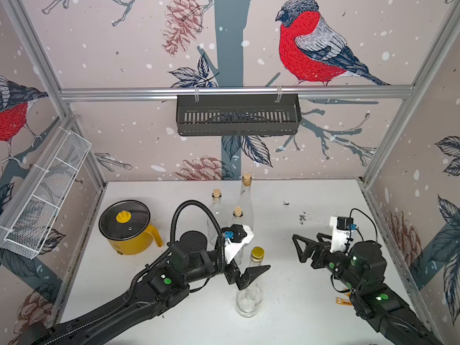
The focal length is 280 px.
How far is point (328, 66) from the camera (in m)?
0.91
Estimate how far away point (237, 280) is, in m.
0.65
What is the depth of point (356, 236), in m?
0.67
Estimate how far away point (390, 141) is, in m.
1.09
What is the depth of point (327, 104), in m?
1.01
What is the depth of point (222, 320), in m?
0.86
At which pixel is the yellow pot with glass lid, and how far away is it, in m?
(127, 230), 0.921 m
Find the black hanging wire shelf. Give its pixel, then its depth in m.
(195, 117), 0.949 m
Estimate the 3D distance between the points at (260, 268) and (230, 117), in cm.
64.8
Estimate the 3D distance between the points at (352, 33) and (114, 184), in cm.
105.1
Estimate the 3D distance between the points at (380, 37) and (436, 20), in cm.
14.8
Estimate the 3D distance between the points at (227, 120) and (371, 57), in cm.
50.6
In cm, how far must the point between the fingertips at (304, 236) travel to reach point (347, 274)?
16.8
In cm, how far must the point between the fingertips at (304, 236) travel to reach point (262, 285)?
18.9
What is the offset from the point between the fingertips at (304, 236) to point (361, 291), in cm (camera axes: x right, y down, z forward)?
6.7, 10.0, -18.6
